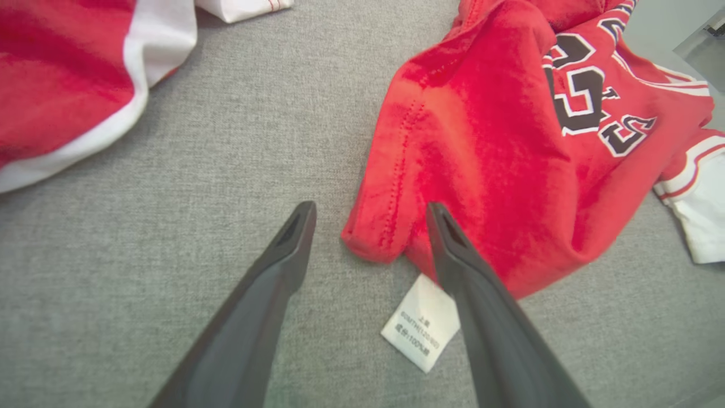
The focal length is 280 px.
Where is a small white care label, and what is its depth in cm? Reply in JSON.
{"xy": [421, 327], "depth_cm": 11.2}
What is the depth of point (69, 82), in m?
0.098
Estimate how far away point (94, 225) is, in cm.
9.5
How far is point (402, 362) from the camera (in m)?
0.106
